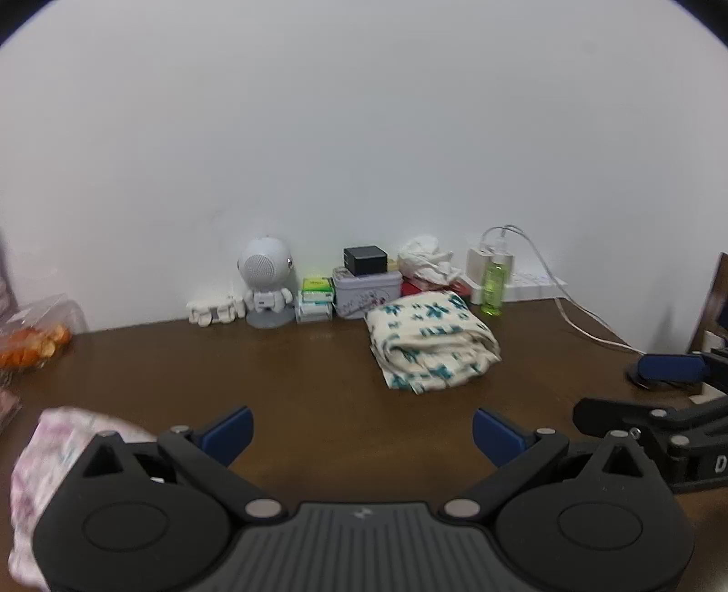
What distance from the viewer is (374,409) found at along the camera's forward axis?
0.34m

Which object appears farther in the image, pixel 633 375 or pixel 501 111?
pixel 501 111

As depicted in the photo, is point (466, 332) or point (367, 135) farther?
point (367, 135)

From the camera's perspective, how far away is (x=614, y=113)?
1.505 feet

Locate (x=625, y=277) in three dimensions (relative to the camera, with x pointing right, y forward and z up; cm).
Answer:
(63.6, 64.4, 13.1)

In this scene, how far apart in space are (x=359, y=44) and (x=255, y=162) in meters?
0.26

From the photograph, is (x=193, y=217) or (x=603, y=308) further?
(x=603, y=308)

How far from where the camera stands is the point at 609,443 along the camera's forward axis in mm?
74

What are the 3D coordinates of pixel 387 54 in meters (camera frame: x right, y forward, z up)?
(0.035, 0.401, 0.433)

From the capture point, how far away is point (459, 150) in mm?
491

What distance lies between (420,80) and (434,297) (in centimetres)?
35.4

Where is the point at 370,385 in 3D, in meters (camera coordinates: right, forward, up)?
(0.005, 0.378, -0.061)

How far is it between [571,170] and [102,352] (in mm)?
915

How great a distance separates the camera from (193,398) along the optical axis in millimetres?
354

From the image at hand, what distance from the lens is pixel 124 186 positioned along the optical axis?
16.99 inches

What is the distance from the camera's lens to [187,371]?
0.40m

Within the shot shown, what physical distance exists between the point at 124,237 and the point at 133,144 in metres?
0.17

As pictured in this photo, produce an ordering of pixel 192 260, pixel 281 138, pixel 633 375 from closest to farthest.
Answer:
pixel 633 375 < pixel 281 138 < pixel 192 260

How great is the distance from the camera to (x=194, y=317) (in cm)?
52.5

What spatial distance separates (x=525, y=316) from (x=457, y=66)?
43.7 centimetres

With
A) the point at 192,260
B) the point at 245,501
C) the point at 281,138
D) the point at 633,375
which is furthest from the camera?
the point at 192,260

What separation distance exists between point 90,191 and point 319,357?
1.695 ft

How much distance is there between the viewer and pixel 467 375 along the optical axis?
1.203 ft
